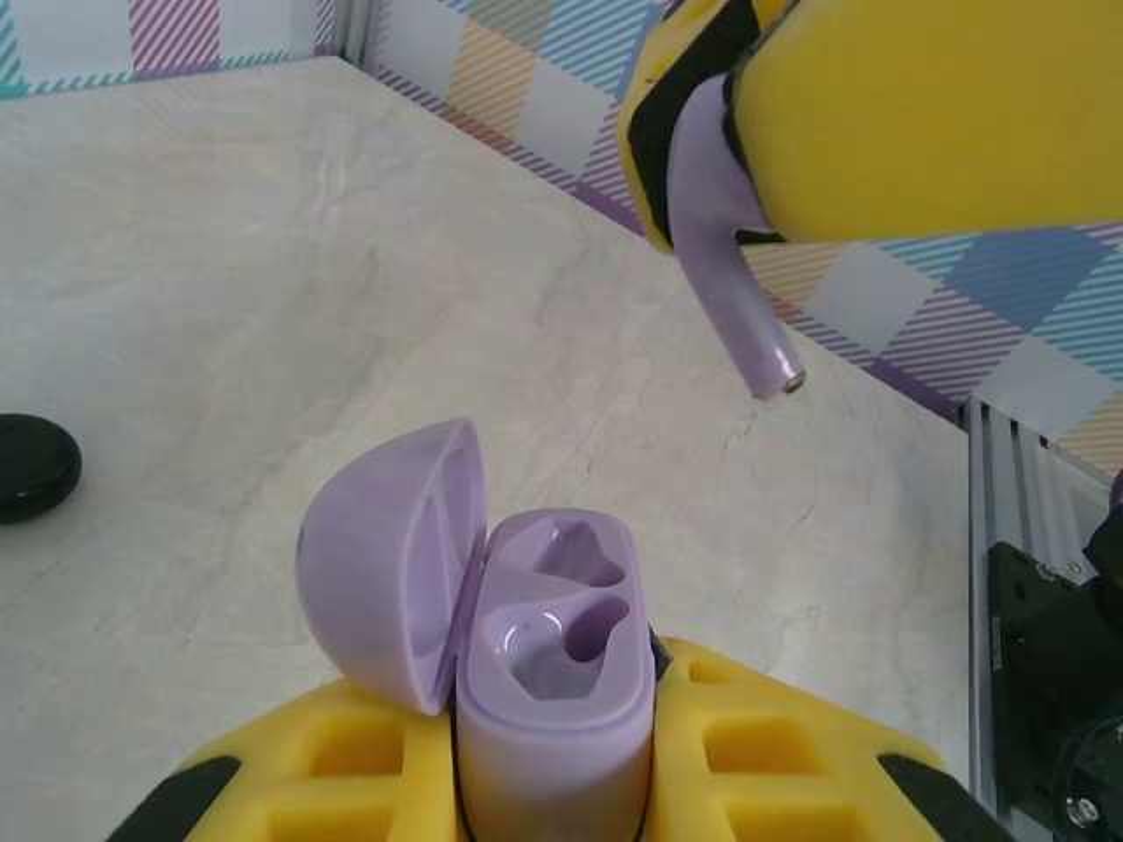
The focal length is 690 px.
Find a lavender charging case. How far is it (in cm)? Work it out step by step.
Location: (529, 614)
Opposite edges: (367, 454), (645, 800)
Size in pixels = sqrt((645 - 367)^2 + (800 - 454)^2) = 444 px
Real size ≈ 4.5 cm
Distance = focal length * real size / size in pixels = 690 * 4.5 / 444 = 7.0 cm
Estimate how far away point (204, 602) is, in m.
0.272
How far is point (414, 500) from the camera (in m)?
0.068
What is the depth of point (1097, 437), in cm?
62.3
